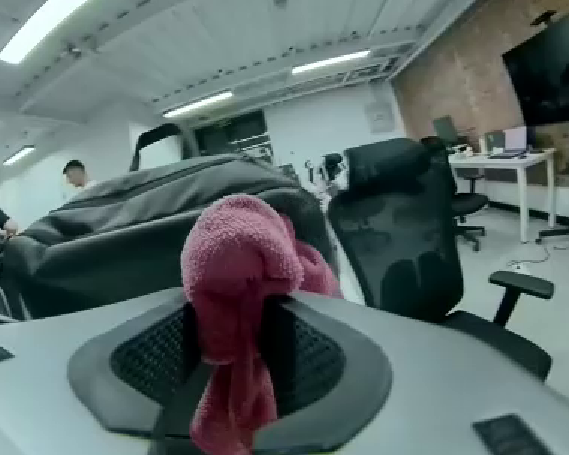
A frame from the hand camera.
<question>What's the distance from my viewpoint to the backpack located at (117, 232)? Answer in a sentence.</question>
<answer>It's roughly 0.12 m from the lens.</answer>
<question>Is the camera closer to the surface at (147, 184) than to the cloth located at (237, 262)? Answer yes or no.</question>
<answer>No.</answer>
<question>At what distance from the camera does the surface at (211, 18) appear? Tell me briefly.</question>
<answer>Around 1.67 m.</answer>
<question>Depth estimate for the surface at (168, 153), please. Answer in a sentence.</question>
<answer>The camera is 3.81 m from the surface at (168, 153).</answer>
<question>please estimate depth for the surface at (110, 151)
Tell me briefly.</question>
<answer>Approximately 2.71 m.</answer>
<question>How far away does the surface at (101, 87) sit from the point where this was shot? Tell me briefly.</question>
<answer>2.08 m.</answer>
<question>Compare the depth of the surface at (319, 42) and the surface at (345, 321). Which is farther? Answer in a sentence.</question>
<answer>I think the surface at (319, 42).</answer>
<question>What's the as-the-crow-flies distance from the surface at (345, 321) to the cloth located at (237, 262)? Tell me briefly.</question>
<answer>Roughly 0.04 m.</answer>
